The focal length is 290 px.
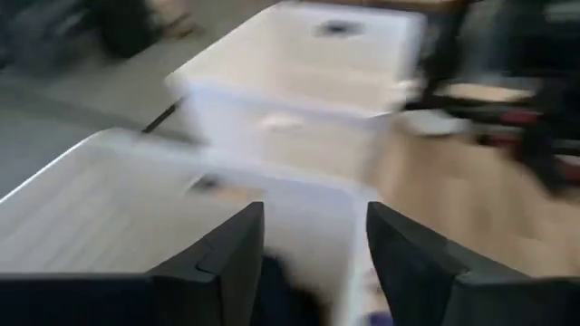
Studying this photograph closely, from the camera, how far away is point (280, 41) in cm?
65.8

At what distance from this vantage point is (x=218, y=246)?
0.227ft

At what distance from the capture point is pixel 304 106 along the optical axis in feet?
1.14

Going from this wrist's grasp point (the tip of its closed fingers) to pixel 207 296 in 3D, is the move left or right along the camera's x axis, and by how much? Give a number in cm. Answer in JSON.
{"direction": "left", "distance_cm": 2.5}

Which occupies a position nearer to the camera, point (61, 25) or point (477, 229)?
point (477, 229)

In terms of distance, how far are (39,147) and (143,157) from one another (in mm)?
2434

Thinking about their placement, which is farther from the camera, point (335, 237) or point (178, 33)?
point (178, 33)

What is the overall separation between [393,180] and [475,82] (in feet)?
1.36

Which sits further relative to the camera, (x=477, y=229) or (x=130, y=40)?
(x=130, y=40)

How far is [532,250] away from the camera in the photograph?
42.4 centimetres

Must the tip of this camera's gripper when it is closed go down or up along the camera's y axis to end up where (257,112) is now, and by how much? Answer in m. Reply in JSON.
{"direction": "up", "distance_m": 0.089}

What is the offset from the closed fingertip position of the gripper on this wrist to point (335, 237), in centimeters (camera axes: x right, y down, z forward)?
(3.2, 5.0, 17.0)

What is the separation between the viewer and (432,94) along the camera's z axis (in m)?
0.65

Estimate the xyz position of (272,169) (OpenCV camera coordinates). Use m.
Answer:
(-0.017, 0.004, 0.260)

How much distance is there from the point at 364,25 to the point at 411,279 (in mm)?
624

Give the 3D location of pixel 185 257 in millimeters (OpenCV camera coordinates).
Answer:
(-23, 20, 64)

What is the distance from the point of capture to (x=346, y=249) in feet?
0.93

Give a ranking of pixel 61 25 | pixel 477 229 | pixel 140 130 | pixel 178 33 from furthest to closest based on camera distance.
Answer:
pixel 178 33 → pixel 61 25 → pixel 140 130 → pixel 477 229

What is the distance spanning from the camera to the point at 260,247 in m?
0.10

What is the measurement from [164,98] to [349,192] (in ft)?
8.50

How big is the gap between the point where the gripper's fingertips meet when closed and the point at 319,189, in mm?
142

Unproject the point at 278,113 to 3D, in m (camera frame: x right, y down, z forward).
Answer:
(-0.017, -0.066, 0.374)

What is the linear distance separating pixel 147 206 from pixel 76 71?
3.35 metres

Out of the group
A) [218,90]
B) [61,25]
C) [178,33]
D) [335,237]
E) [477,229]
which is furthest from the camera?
[178,33]

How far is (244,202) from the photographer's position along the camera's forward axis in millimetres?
292

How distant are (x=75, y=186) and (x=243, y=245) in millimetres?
301

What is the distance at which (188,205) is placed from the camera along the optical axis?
326mm
